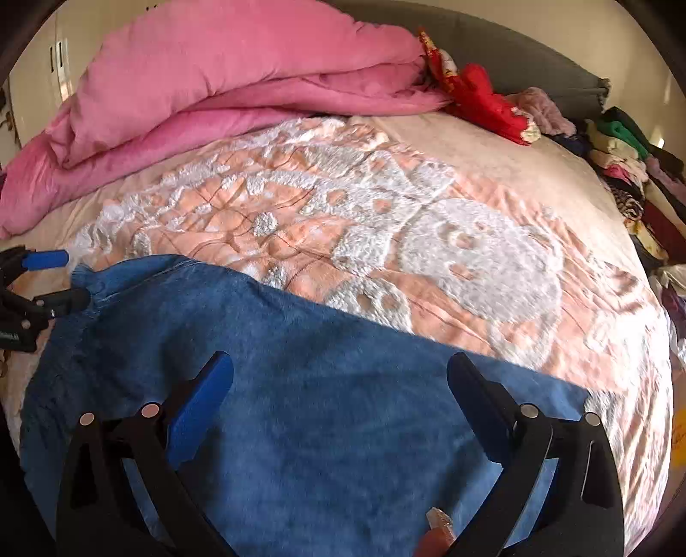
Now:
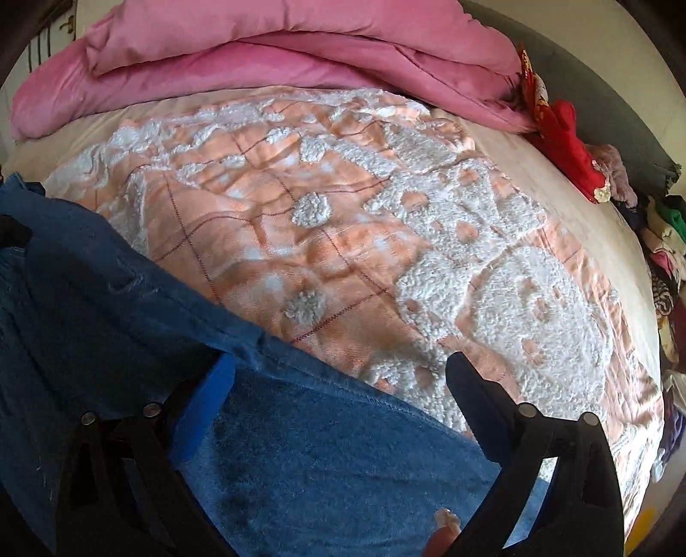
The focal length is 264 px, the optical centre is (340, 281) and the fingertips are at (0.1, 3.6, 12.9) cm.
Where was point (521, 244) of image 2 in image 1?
[436, 200]
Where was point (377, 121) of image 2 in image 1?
[298, 148]
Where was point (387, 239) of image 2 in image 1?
[319, 227]
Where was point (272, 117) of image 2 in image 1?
[221, 169]
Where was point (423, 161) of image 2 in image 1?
[340, 166]
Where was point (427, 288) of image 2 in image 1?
[355, 249]
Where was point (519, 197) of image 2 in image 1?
[424, 165]
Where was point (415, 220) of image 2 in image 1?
[339, 210]
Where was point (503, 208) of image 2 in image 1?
[414, 178]
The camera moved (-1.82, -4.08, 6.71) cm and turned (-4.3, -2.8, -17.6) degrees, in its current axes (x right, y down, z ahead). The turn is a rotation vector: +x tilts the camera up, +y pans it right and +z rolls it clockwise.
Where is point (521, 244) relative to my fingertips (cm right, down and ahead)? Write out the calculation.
Match in image 1: (436, 200)
Lens distortion: too large to triangulate
Depth by eye ~ 20.3 cm
Right of the camera ~ 16.9 cm
Down from the camera ~ -3.4 cm
Offset = (right, down, depth) - fingertips = (16.9, -3.4, 20.3) - (0.1, 3.6, 12.9) = (16.8, -7.0, 7.4) cm
Between the fingers? no
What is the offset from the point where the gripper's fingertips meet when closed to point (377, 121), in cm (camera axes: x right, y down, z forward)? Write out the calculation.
Match in image 1: (298, 148)
Lens distortion: too large to triangulate
Depth by eye ~ 23.1 cm
Right of the camera ~ 3.8 cm
Down from the camera ~ -16.3 cm
Offset = (right, down, depth) - fingertips = (3.8, -16.3, 23.1) - (0.1, 3.6, 12.9) = (3.7, -19.9, 10.2) cm
Between the fingers? no
